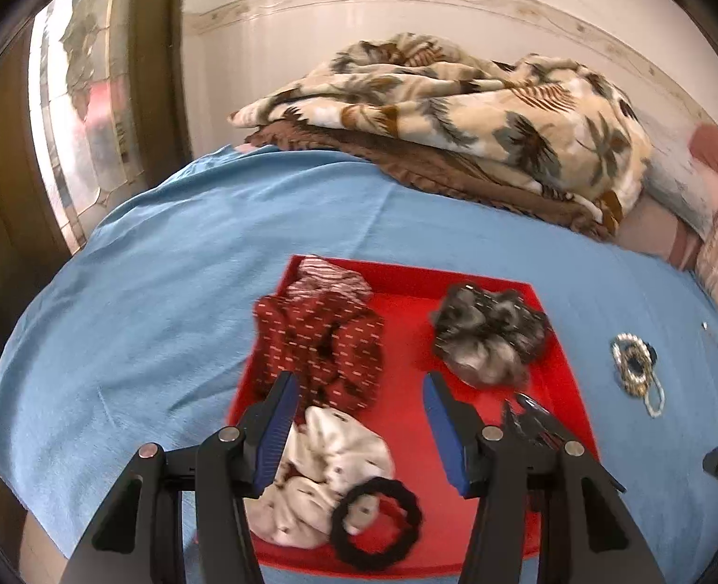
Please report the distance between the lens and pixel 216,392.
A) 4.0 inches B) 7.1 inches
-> B
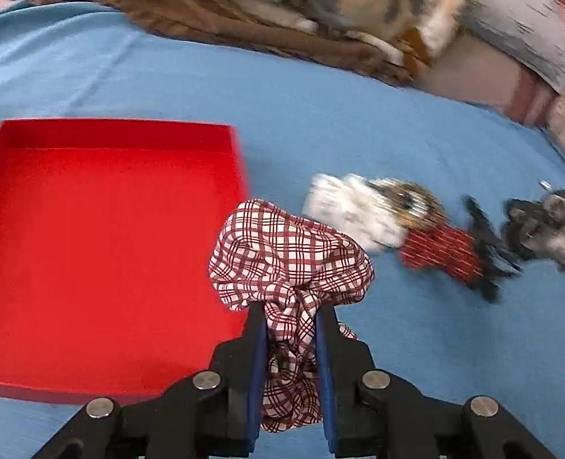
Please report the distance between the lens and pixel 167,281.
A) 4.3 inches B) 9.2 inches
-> B
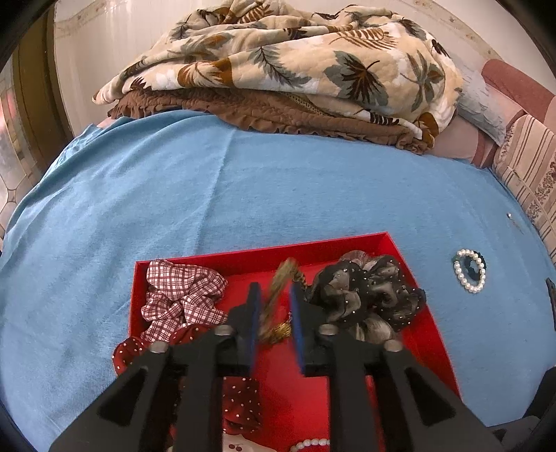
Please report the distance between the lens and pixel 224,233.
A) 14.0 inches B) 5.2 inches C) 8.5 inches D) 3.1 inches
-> C
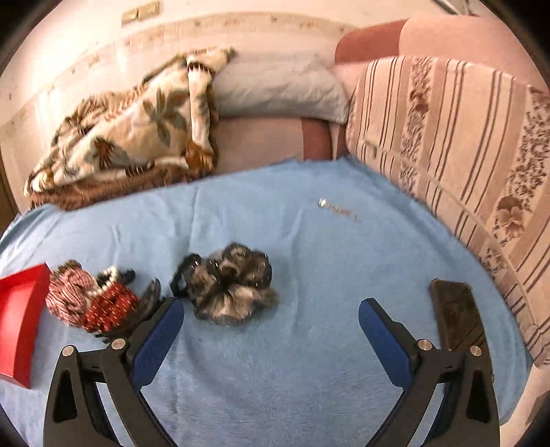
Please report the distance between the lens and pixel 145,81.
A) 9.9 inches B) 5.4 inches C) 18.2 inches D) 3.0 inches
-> C
